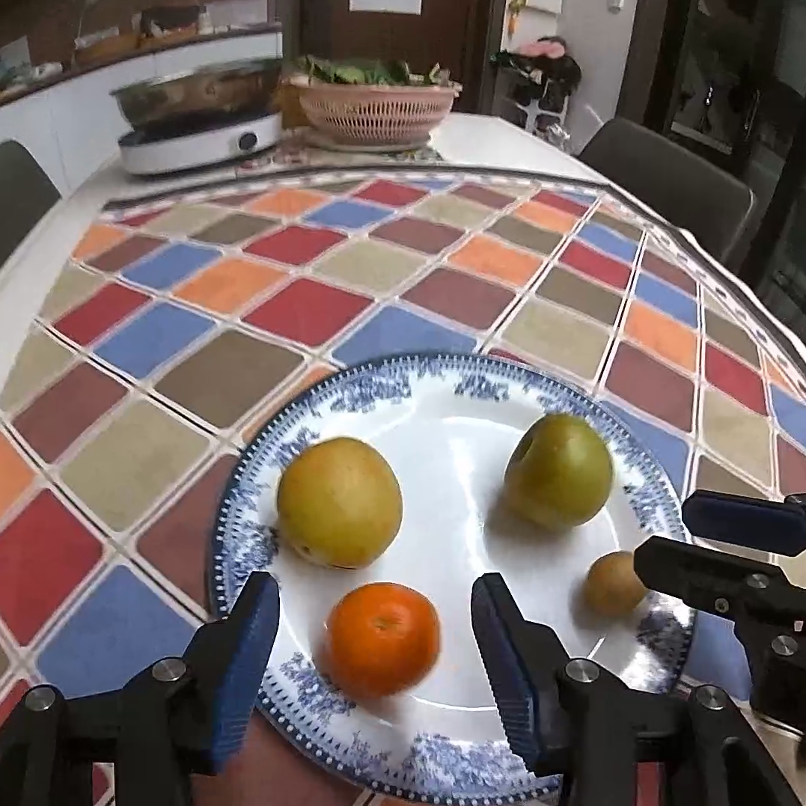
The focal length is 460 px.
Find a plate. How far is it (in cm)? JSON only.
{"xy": [462, 762], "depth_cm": 13.3}
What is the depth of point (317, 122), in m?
0.507
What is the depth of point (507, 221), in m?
0.404
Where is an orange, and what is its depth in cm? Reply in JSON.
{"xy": [382, 638], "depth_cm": 13.8}
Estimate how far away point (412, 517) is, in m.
0.200
